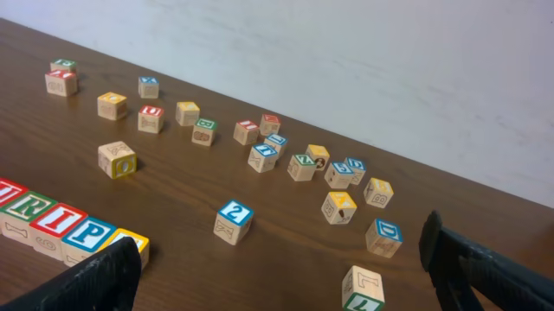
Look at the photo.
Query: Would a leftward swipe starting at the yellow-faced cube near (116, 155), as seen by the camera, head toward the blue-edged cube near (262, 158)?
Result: no
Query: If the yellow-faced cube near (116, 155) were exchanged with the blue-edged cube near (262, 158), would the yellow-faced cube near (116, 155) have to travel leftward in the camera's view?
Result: no
